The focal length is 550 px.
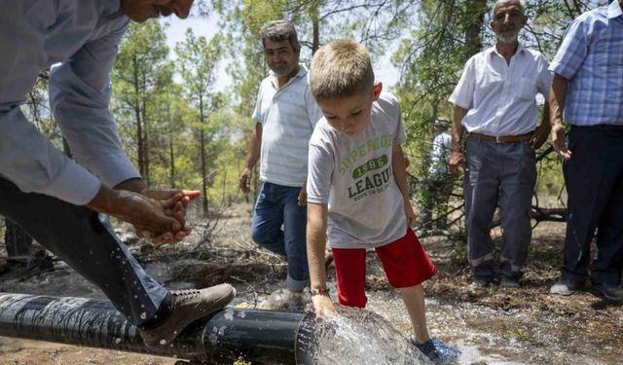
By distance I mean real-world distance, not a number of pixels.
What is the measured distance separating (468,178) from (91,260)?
334 cm

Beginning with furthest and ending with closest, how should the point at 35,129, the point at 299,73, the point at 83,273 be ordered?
the point at 299,73
the point at 83,273
the point at 35,129

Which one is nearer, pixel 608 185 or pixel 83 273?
pixel 83 273

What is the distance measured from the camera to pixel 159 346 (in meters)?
2.35

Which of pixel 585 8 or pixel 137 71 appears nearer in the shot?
pixel 585 8

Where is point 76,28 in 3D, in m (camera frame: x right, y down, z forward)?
(-0.76, -0.50, 1.79)

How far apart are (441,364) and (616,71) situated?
8.53 feet

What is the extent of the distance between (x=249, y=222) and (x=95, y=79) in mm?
15049

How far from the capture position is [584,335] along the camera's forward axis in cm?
341

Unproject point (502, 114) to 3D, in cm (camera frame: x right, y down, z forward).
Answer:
(151, -54, 434)

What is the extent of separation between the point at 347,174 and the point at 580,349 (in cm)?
175

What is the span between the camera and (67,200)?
5.76ft

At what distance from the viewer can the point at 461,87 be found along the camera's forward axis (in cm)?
455

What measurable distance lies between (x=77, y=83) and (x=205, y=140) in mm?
24041

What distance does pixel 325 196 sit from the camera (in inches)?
101

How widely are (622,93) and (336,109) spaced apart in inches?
105

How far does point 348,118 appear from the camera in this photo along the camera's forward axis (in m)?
2.42

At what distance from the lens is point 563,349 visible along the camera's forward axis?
10.4ft

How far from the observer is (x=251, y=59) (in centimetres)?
1745

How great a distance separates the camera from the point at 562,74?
4102mm

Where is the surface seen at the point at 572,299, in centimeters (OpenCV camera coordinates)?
(193, 86, 407)

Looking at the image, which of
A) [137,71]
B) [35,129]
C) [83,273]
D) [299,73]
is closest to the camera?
[35,129]

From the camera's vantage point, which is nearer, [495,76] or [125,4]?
[125,4]
